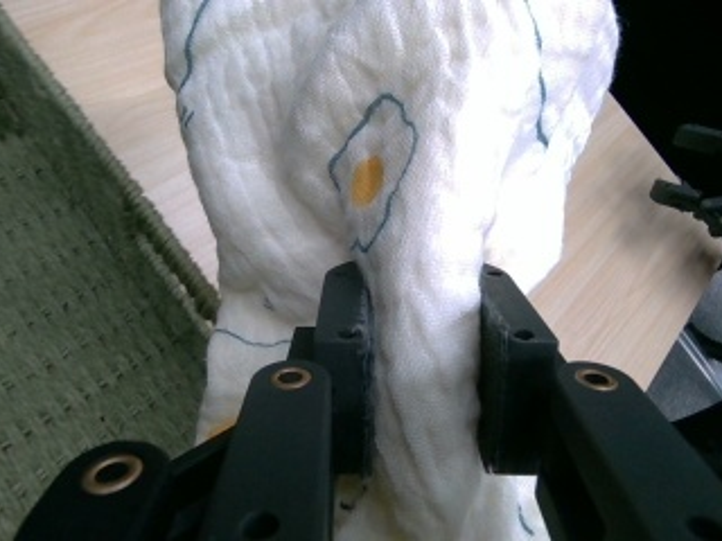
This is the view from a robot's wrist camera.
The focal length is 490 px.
Question: Which is the more distant of the spot at (278, 28) and the cloth at (389, 170)?
Answer: spot at (278, 28)

Question: What is the depth value of the spot at (319, 318) (centimetres)? Just the number.
Answer: 8.3

Question: Estimate the camera's range to the spot at (542, 145). I need it in centimetres. Just the number.
Answer: 11.3

Question: I need to know if the spot at (714, 384) is closer than 70 centimetres to the camera. Answer yes or no.
Answer: no

